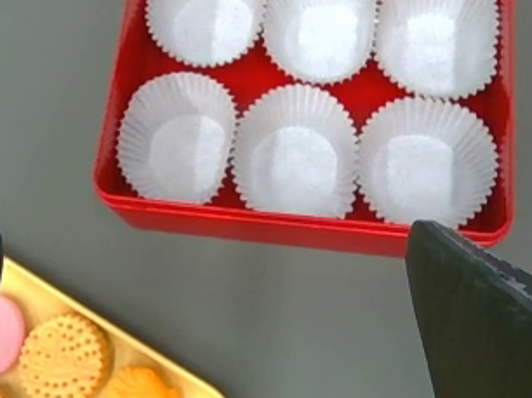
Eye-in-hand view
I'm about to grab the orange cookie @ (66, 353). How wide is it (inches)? 1.9 in
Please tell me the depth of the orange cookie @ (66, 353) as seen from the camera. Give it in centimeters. 35.2 cm
